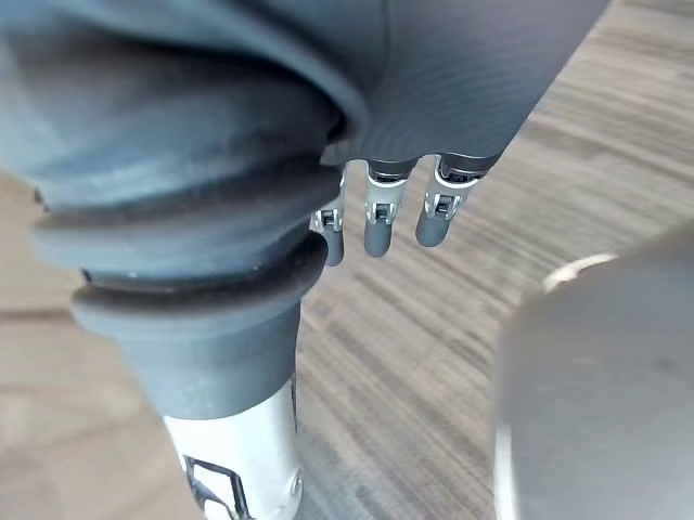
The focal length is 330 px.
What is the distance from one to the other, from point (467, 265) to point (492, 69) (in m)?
0.559

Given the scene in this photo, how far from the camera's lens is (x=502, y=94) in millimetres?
71

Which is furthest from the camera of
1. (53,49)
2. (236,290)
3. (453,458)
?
(453,458)

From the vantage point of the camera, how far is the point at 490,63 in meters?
0.061

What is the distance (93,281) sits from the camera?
5.3 cm

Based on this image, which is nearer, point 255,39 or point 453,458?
point 255,39

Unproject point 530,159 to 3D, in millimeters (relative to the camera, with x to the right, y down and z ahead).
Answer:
(334, -201, 569)

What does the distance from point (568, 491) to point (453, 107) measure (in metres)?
0.146

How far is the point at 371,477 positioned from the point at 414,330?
275mm

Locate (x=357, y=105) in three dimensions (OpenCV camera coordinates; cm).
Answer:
(0.3, -3.1, 6.0)

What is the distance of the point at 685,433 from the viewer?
0.111 metres

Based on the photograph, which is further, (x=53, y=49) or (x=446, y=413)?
(x=446, y=413)

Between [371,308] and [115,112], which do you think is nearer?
[115,112]

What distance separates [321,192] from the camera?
61mm

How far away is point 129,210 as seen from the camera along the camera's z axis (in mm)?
45

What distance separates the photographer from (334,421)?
2.094 ft

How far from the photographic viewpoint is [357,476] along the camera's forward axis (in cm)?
60.2

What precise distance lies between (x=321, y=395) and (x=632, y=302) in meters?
0.567

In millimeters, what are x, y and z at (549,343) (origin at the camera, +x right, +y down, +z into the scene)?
(119, 39, 185)

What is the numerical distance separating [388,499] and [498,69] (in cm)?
67.2

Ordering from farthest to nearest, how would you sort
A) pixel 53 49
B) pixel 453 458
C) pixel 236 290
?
pixel 453 458, pixel 236 290, pixel 53 49

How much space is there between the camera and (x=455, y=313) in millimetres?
580

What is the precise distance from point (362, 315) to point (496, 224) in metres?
0.295
